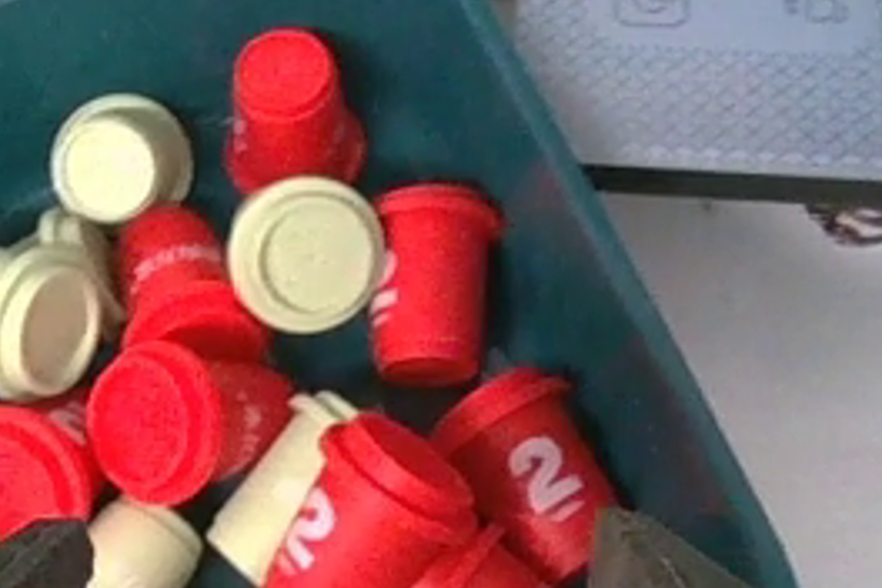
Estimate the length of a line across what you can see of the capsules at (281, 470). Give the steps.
True span ≈ 4.3 cm
Edges: (231, 565), (323, 394)
Span in the image = √((323 - 231)² + (565 - 394)²) = 194 px
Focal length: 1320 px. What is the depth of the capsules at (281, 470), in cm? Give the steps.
Distance = focal length · true span / span in the image = 1320 · 4.3 / 194 = 29.3 cm
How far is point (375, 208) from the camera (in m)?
0.314
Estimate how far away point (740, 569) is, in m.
0.243
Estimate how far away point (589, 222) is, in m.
0.267
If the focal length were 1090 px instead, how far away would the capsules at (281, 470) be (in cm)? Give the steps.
Distance = focal length · true span / span in the image = 1090 · 4.3 / 194 = 24.2 cm
